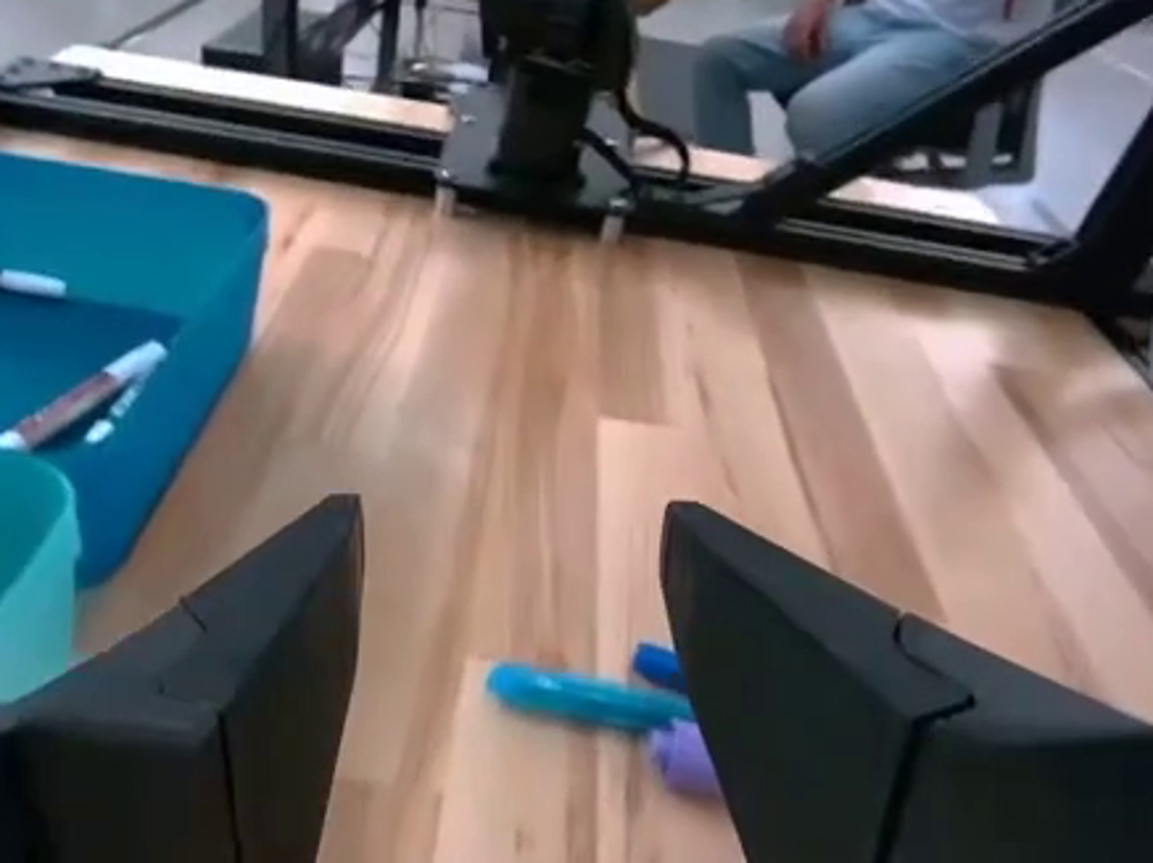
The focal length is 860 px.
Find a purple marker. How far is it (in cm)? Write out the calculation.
Position in the image: (676, 742)
Endpoints: (668, 726), (694, 795)
Span in the image = √((694 - 668)² + (795 - 726)²) = 74 px
True span ≈ 2.1 cm
Depth = focal length · true span / span in the image = 860 · 2.1 / 74 = 24.4 cm
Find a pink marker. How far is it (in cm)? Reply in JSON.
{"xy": [43, 426], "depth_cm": 32.7}
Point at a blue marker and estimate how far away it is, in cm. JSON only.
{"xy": [584, 700], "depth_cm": 26.7}
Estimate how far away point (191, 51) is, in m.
2.923
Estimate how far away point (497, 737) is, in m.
0.262
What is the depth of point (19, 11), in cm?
311.0
